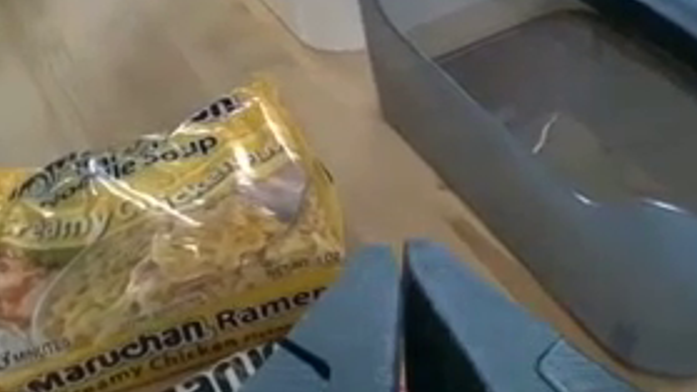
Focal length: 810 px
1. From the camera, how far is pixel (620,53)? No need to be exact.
37 centimeters
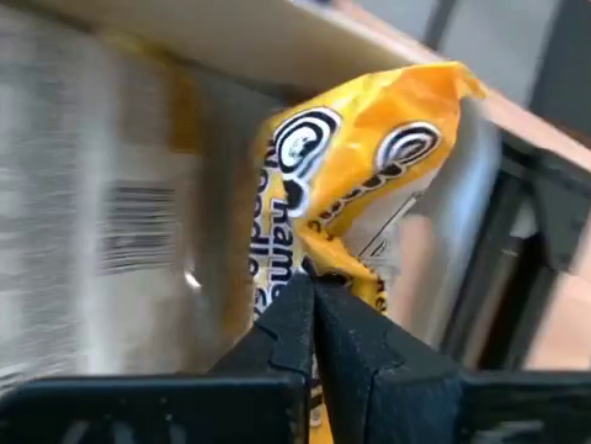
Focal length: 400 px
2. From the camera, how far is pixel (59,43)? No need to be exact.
14 centimeters
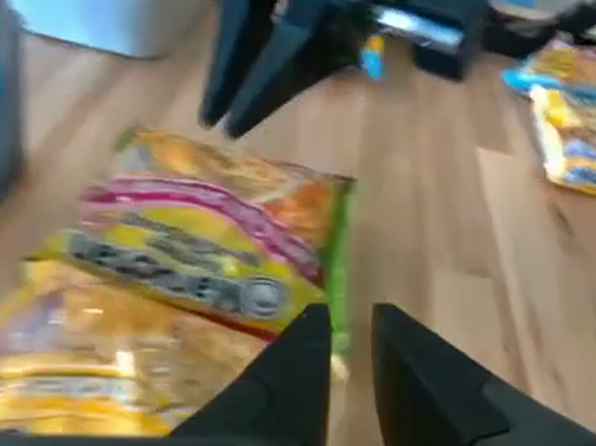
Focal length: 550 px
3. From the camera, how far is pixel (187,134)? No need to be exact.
36 centimeters
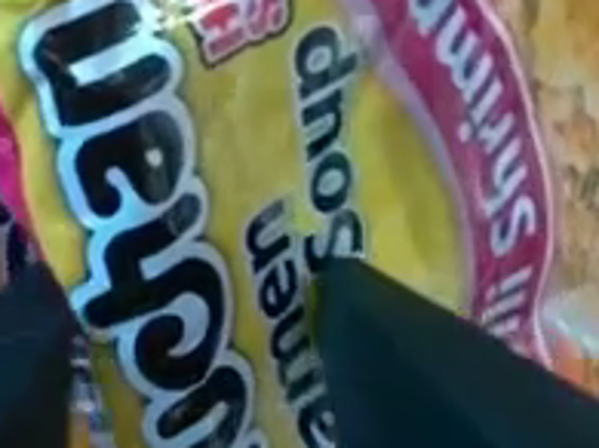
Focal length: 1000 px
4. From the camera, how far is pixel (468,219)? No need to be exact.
12 centimeters
